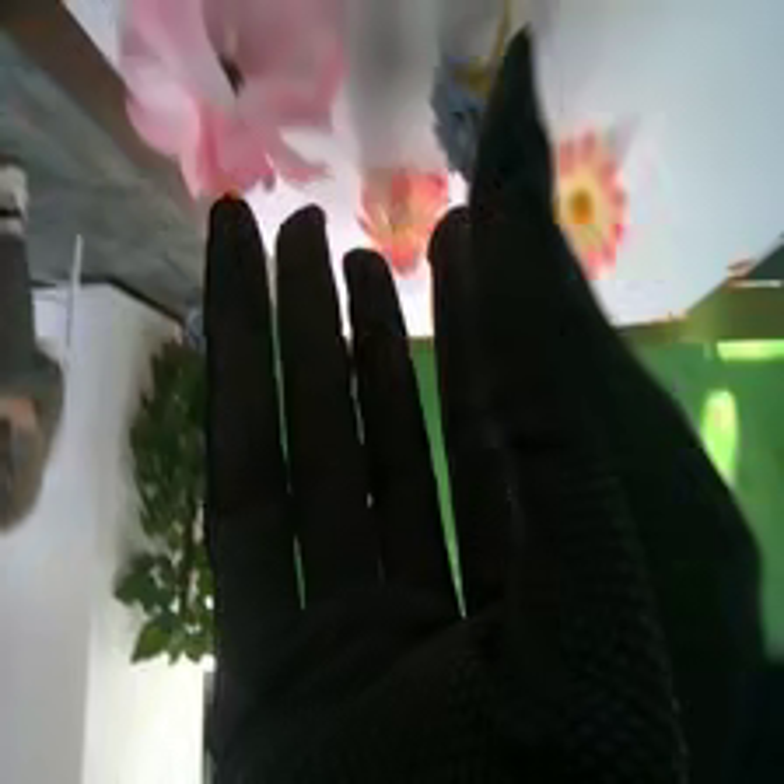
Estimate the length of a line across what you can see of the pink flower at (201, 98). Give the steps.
Real span ≈ 6.2 cm
Edges: (131, 98), (330, 98)
Apparent span = 330 - 131 = 199 px
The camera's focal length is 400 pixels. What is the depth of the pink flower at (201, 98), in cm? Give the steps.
Depth = focal length * real span / apparent span = 400 * 6.2 / 199 = 12.5 cm
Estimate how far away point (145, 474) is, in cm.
256.4
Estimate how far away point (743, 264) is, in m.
0.251
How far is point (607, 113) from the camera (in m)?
0.154
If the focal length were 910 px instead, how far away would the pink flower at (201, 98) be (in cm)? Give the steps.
Depth = focal length * real span / apparent span = 910 * 6.2 / 199 = 28.4 cm
